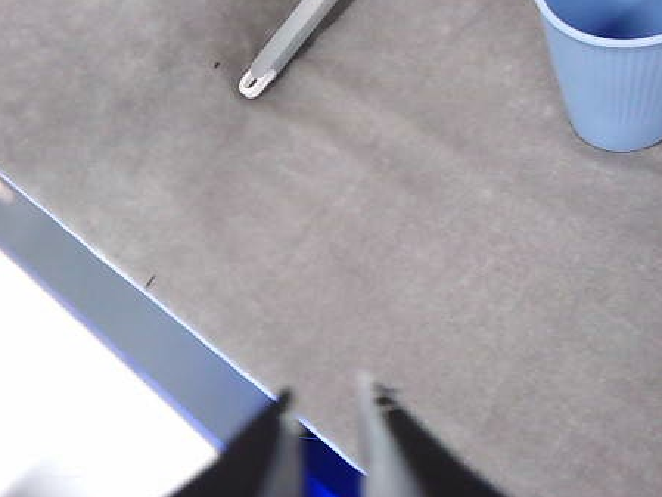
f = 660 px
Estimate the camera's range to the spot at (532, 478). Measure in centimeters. about 31.2 cm
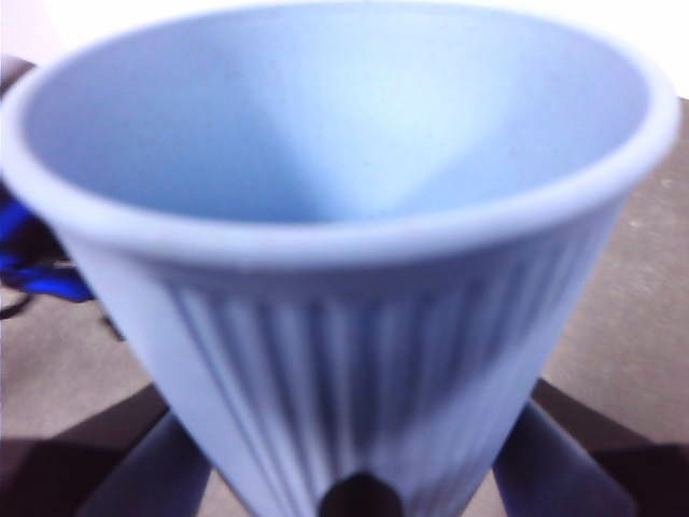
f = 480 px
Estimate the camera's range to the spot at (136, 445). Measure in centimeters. about 7.1 cm
